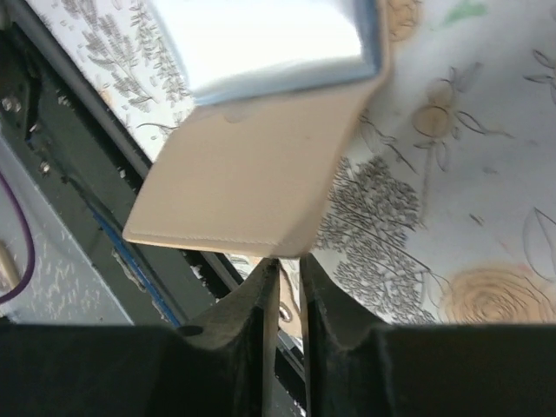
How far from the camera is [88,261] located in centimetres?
34.4

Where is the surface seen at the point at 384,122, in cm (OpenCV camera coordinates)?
(4.1, -3.3, 14.3)

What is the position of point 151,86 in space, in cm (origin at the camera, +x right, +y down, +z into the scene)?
(-7.2, -7.0, 21.8)

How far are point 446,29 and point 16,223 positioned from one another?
483mm

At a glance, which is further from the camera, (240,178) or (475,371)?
(240,178)

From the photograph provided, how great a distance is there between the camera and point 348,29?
13.1 cm

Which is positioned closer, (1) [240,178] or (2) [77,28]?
(1) [240,178]

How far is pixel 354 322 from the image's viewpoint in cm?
7.6

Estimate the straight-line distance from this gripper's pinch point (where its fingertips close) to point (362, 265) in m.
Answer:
0.040

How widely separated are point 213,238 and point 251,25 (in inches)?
3.45

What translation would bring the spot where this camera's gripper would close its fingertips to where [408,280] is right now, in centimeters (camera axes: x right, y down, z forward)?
(5.1, 1.1, 0.9)

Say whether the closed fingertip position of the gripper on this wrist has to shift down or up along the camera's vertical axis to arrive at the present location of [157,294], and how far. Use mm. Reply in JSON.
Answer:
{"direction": "down", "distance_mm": 46}

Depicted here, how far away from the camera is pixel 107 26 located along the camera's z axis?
0.224 m

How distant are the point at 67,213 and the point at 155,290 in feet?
0.387

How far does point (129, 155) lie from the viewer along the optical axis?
259 mm

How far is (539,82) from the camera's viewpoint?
0.360ft

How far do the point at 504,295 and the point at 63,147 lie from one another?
0.316 metres

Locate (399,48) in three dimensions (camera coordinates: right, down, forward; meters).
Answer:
(0.043, -0.056, 0.131)

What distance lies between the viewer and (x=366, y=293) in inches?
6.84

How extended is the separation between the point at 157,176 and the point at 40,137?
21.7 centimetres

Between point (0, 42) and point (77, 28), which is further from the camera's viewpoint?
point (0, 42)

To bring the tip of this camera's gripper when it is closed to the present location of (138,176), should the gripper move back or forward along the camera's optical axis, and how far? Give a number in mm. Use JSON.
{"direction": "forward", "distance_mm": 113}

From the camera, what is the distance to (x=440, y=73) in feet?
0.412

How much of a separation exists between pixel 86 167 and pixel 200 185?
191mm

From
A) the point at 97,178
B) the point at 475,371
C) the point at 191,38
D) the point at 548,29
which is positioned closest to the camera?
the point at 475,371

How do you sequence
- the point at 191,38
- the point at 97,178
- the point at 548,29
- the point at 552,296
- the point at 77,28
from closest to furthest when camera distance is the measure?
the point at 548,29, the point at 552,296, the point at 191,38, the point at 77,28, the point at 97,178

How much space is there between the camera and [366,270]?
6.68 inches
